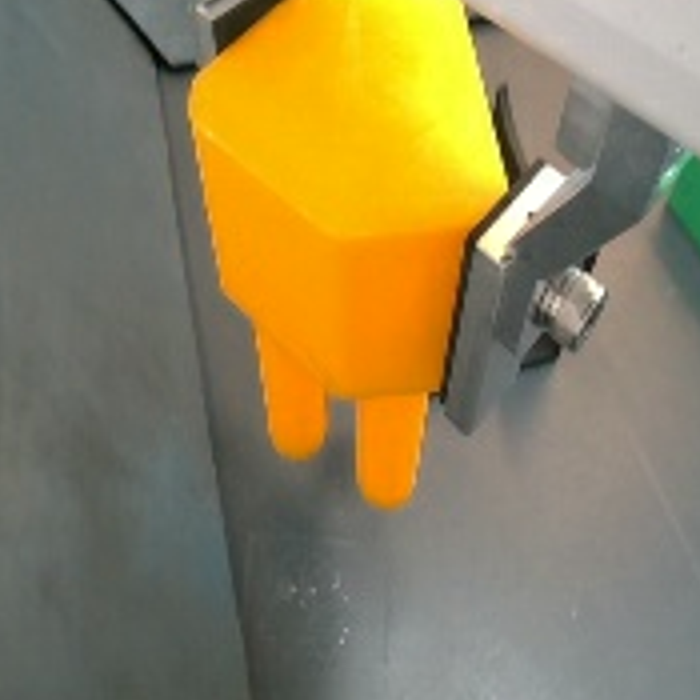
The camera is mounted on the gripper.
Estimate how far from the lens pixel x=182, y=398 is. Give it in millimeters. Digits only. 352
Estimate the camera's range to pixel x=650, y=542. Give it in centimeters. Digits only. 35.0
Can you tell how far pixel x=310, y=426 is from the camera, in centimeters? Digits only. 20.0
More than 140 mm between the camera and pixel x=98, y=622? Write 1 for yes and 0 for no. 1
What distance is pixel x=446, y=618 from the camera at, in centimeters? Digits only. 32.3
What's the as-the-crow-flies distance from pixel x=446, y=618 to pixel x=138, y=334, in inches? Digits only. 8.1
